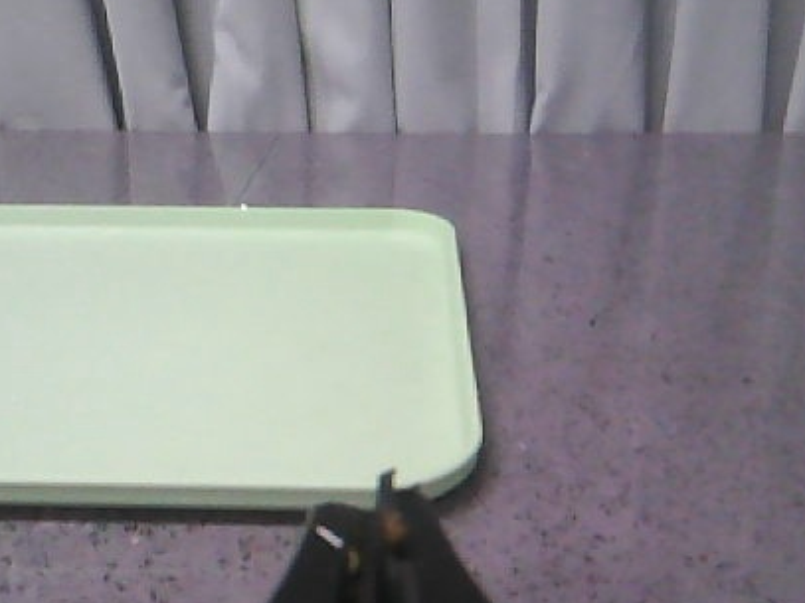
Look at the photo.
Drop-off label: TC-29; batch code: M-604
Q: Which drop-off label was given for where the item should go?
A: TC-29
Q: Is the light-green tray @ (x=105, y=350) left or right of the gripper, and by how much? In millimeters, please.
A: left 104mm
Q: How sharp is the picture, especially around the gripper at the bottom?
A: Rather soft and grainy, with the gripper blurred.
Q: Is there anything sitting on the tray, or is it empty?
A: The visible part of the tray is empty.
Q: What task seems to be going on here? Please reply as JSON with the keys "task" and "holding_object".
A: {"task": "unclear; the gripper is near a tray on a speckled surface", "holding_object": "none clearly visible"}
